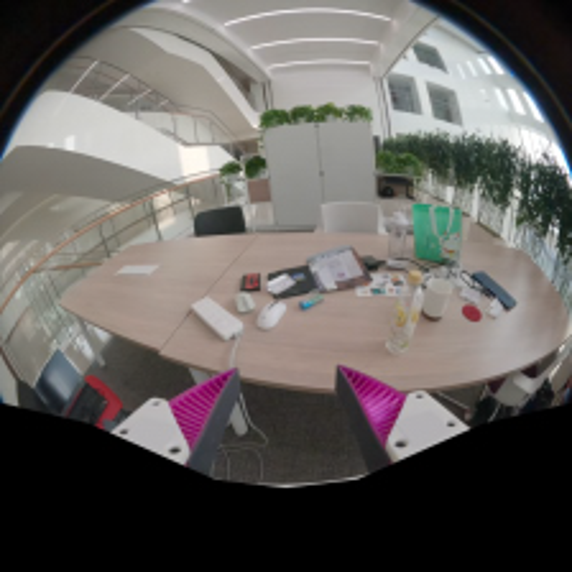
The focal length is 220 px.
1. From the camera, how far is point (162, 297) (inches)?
34.5 in
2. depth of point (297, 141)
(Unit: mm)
2720 mm
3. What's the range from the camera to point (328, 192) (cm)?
303.5 cm
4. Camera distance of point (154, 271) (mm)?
1118 mm
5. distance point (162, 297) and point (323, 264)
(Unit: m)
0.715 m
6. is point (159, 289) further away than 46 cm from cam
yes
